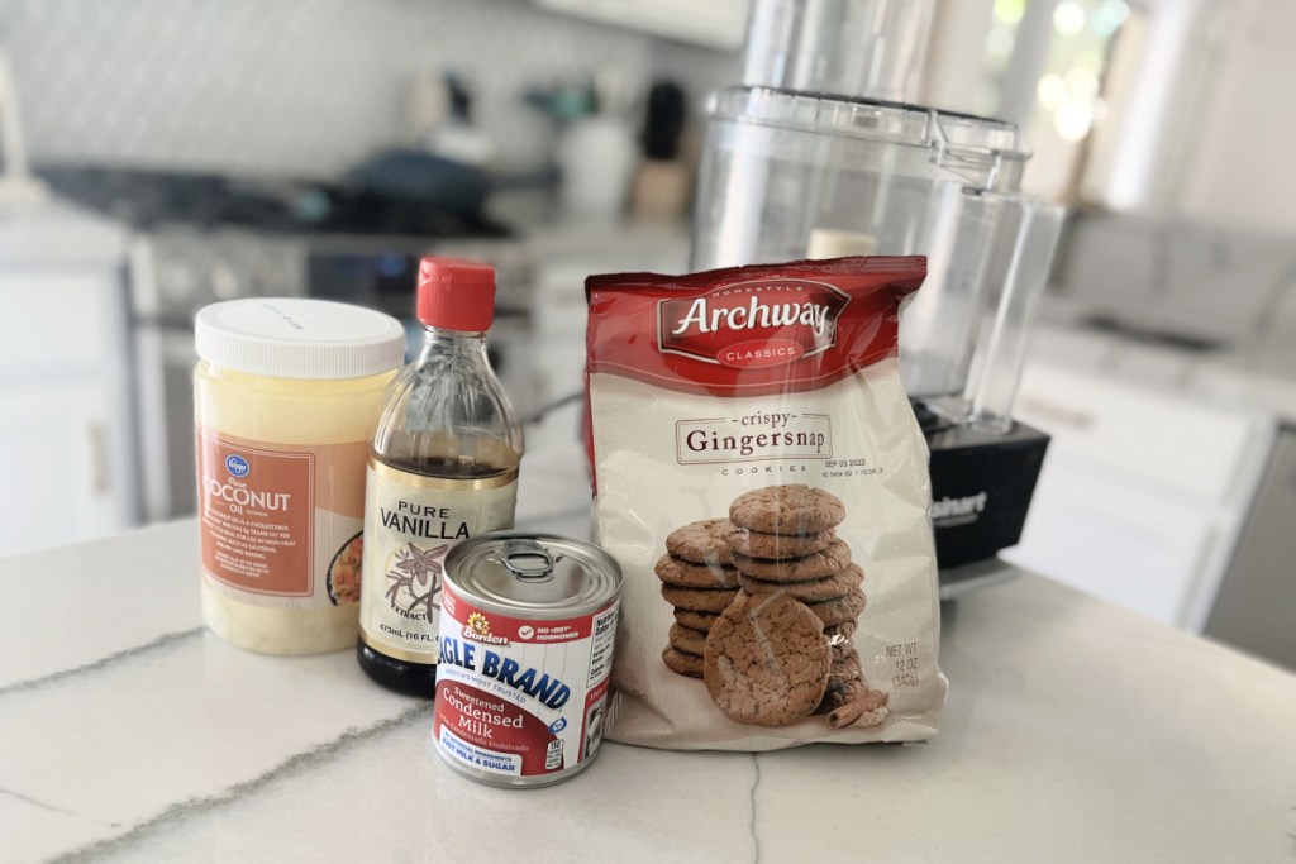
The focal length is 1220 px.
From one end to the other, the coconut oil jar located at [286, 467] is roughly 163 millimetres.
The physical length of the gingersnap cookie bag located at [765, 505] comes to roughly 221 millimetres.
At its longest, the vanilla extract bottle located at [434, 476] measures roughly 197 millimetres.
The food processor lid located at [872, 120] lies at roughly 683 millimetres from the camera.
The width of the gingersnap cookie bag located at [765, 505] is 154 millimetres.
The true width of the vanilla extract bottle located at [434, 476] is 66 millimetres.
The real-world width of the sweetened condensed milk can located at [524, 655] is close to 73 millimetres.
